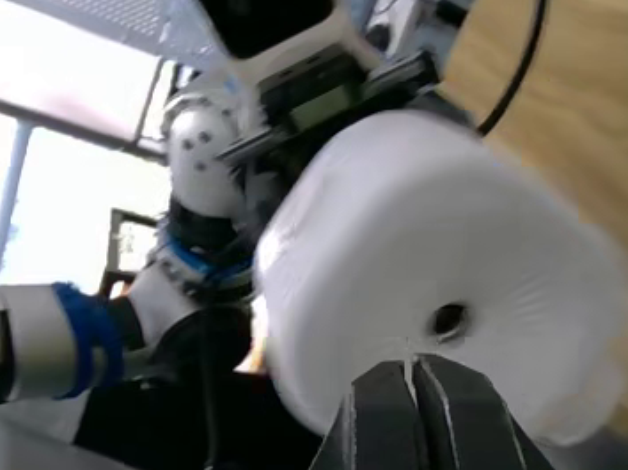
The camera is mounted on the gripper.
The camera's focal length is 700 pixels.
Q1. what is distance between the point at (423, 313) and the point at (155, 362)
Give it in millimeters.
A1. 314 millimeters

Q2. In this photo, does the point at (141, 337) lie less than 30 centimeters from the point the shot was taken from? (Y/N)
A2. N

